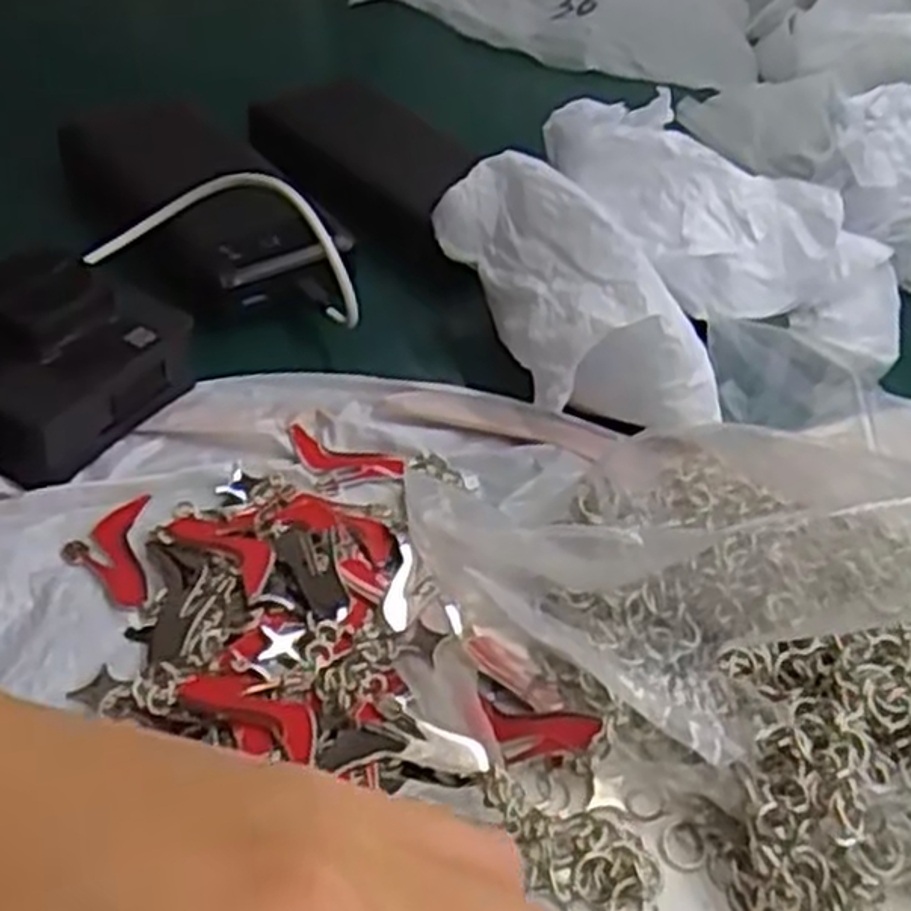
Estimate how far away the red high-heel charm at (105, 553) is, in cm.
36.2
